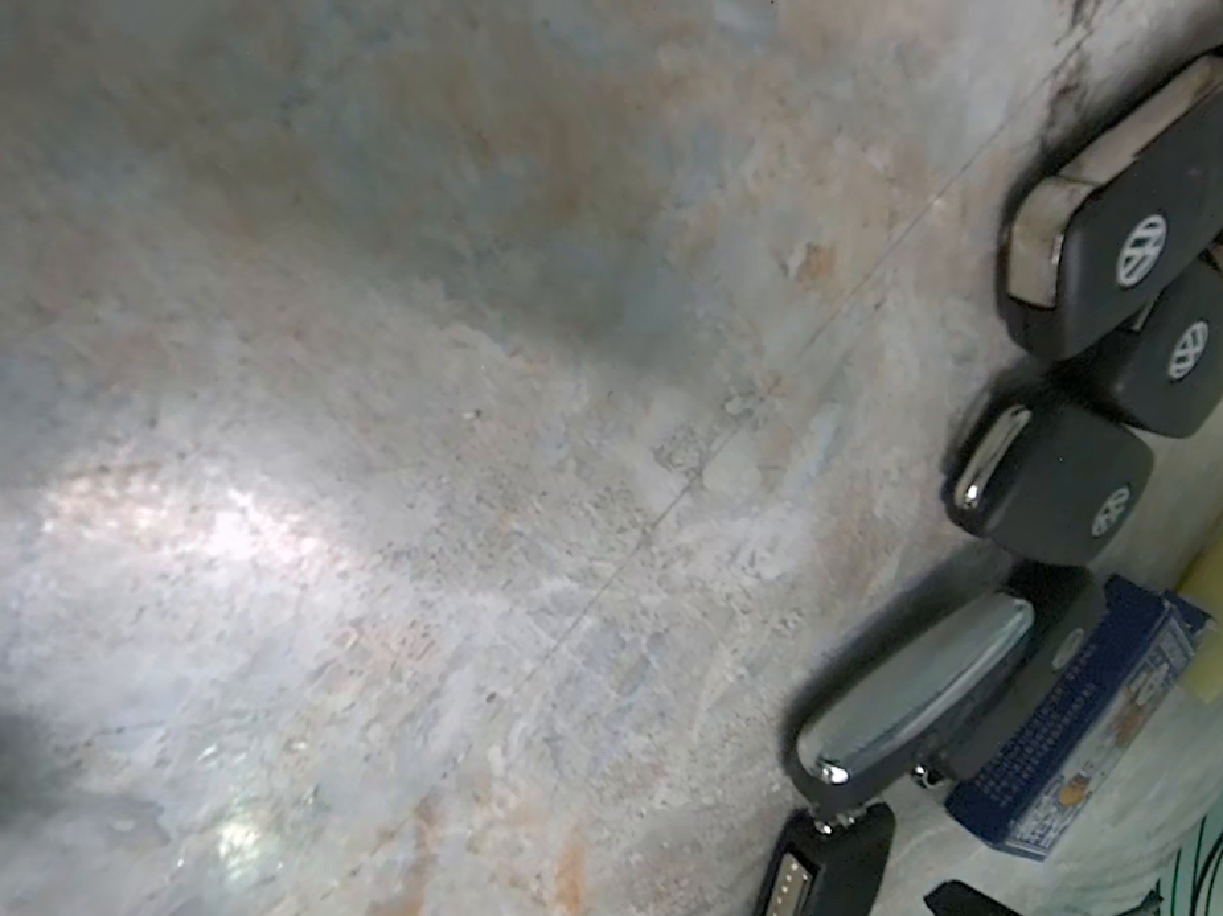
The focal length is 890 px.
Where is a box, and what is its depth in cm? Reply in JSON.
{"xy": [1016, 804], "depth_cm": 28.0}
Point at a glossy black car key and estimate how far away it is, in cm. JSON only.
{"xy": [830, 854], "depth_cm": 21.8}
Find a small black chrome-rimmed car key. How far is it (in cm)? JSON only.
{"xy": [1051, 473], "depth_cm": 18.6}
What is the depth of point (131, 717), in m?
0.107
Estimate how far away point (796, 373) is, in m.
0.148
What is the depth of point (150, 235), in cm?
8.4
